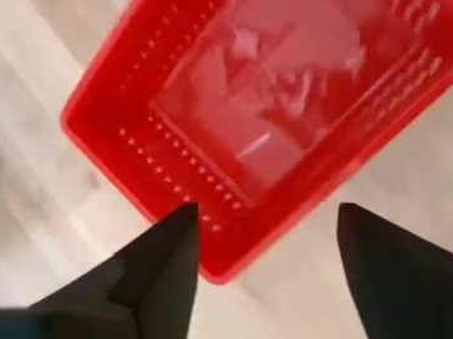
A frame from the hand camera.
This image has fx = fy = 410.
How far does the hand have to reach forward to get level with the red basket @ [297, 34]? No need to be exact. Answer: About 13 centimeters.
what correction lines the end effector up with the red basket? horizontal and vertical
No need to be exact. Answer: Right by 2 centimeters; up by 4 centimeters.
